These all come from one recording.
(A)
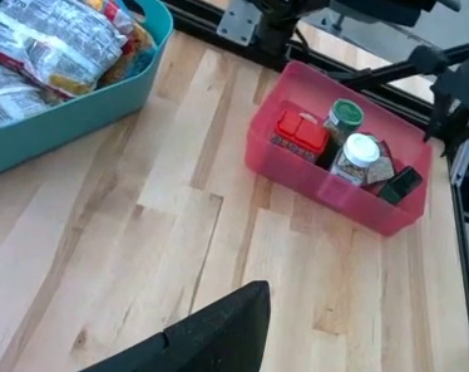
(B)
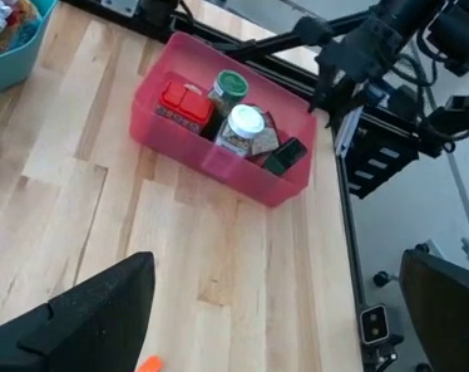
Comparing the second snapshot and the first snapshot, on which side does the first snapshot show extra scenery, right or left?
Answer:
left
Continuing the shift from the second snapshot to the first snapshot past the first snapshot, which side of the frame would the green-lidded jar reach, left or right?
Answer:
right
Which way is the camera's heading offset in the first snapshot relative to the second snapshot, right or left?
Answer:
left
